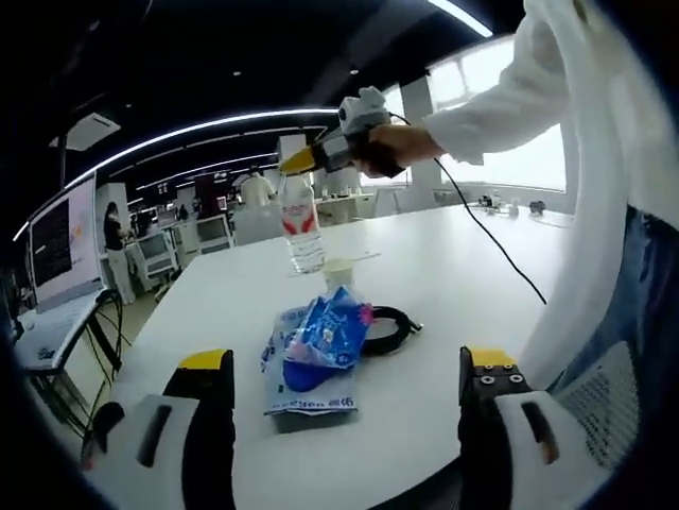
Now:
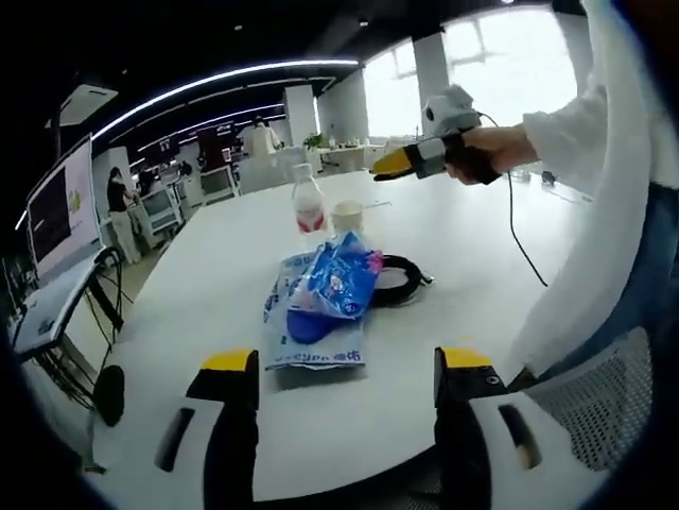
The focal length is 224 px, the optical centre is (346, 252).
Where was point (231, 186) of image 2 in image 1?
[227, 235]
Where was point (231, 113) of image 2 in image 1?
[228, 160]
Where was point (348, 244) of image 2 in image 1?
[339, 299]
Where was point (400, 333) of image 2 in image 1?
[391, 379]
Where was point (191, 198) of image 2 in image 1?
[187, 244]
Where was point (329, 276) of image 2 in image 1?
[322, 330]
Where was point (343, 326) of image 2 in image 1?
[336, 375]
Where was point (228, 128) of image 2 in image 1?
[224, 176]
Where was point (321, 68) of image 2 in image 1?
[314, 117]
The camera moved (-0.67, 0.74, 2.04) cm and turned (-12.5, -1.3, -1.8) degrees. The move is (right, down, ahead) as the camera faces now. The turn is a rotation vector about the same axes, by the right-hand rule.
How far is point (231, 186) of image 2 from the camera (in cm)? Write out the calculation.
Match in image 1: (227, 235)
Lens distortion: too large to triangulate
Depth: about 232.6 cm
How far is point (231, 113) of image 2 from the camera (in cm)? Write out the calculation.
Match in image 1: (228, 160)
Lens distortion: too large to triangulate
Depth: about 452.7 cm
